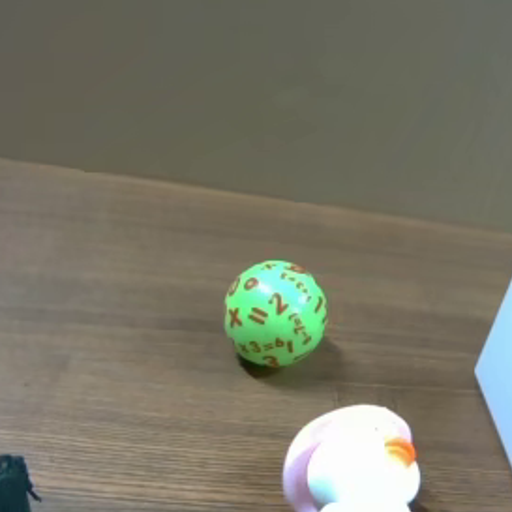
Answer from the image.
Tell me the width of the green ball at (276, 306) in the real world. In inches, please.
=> about 2.4 in
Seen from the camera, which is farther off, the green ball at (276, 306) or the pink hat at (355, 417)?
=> the green ball
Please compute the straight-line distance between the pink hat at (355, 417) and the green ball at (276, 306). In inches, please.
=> about 3.5 in
